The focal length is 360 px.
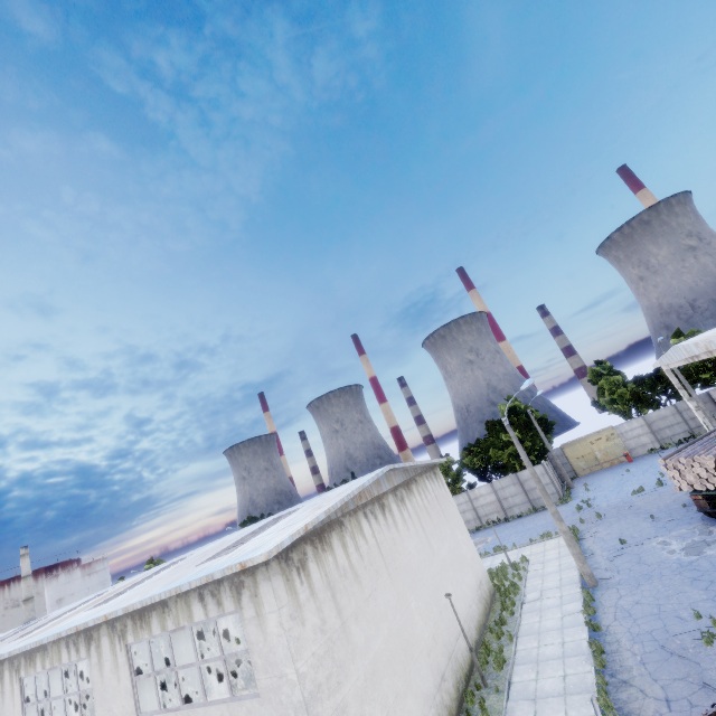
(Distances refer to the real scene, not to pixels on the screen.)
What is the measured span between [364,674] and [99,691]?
9.55 m

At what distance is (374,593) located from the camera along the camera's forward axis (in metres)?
12.5

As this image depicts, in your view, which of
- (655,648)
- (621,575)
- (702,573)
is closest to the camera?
(655,648)

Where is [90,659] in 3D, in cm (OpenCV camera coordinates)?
(-954, 1073, 1274)

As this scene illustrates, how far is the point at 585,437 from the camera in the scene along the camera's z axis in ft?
135

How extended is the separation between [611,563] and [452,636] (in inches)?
407

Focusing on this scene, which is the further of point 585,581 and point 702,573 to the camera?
point 585,581

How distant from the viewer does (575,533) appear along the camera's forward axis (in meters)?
24.9

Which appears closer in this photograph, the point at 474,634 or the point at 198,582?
the point at 198,582

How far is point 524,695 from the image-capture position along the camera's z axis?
41.8 ft

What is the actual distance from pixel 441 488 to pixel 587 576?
8.18 metres

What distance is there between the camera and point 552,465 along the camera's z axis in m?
42.1

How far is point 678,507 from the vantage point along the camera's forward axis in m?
22.4

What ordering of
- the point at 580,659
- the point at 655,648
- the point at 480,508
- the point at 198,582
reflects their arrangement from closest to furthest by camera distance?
the point at 198,582 → the point at 655,648 → the point at 580,659 → the point at 480,508

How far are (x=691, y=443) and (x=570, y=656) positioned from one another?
14.8m

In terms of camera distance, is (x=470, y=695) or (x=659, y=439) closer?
(x=470, y=695)

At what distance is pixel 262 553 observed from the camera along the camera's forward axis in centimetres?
918

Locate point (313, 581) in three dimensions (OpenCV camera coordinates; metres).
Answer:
(-1.31, 6.60, 10.59)

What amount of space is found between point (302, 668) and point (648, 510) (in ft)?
84.1

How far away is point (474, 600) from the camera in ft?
61.1

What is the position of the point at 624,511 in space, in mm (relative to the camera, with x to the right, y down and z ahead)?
(18901, 10897, 25359)

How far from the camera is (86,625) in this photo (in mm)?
12359

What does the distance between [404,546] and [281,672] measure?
7.73 m
